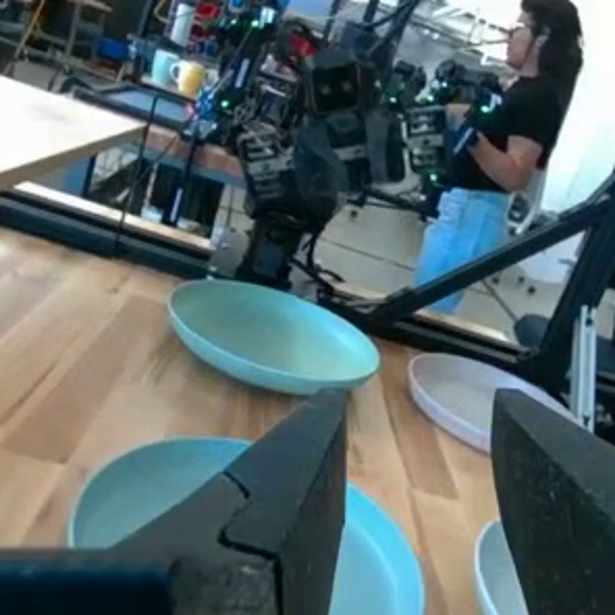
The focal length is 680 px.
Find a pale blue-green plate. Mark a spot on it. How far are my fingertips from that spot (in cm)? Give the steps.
Where the fingertips would meet: pixel (430, 420), depth ≈ 11.0 cm
Pale blue-green plate: pixel (273, 339), depth ≈ 66.2 cm
Forward = object depth - fingertip depth = 66.2 - 11.0 = 55.2 cm
Right of the fingertips ≈ -10.3 cm
Down from the fingertips ≈ 1.7 cm
Distance = √(forward² + right² + down²) = √(55.2² + (-10.3)² + 1.7²) = 56.2 cm
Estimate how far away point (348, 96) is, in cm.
59.2
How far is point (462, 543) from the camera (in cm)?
45.4
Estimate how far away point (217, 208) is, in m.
1.807
